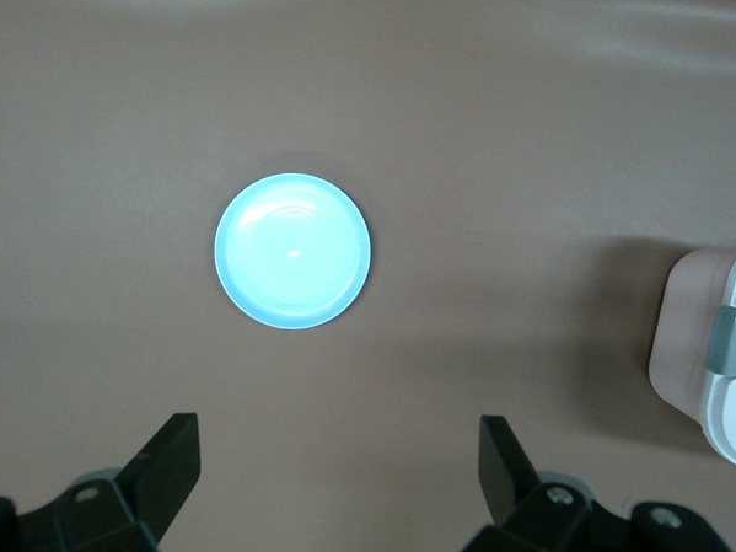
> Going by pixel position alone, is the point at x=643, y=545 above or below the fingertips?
below
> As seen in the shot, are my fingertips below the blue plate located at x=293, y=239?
yes
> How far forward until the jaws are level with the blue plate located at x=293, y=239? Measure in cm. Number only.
42.1
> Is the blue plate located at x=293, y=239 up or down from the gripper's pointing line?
up
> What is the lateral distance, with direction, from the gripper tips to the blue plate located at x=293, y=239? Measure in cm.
left by 8.2
